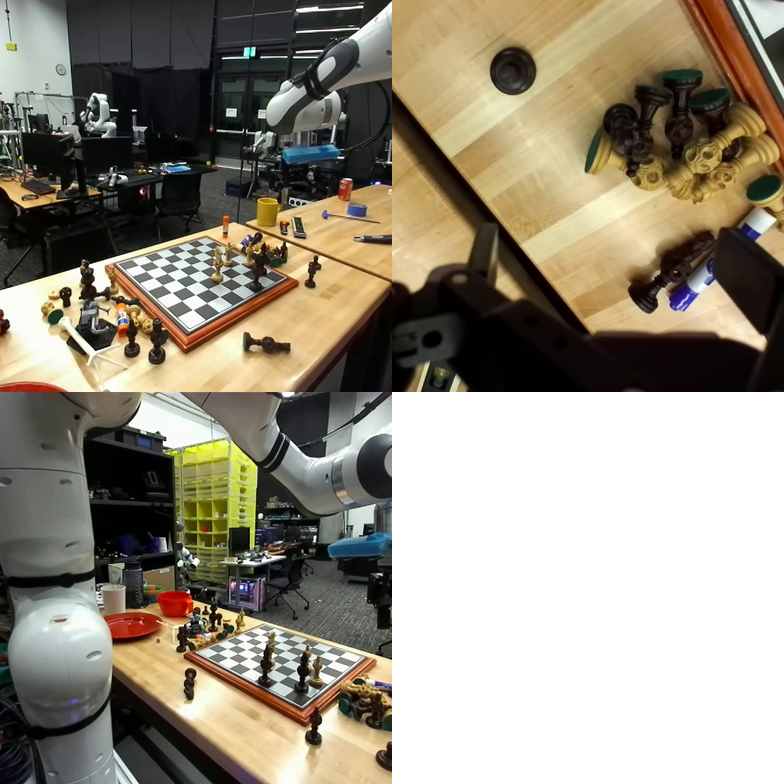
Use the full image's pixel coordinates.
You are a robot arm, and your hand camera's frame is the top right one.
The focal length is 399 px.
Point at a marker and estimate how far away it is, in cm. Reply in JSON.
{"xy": [698, 281], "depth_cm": 35.4}
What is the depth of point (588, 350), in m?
0.081
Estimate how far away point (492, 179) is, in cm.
36.4
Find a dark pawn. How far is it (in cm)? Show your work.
Position in the image: (513, 71)
Opposite edges: (490, 70), (535, 70)
Apparent span = 535 - 490 = 45 px
True span ≈ 3.7 cm
Depth = focal length * true span / apparent span = 399 * 3.7 / 45 = 32.8 cm
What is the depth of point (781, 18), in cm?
26.7
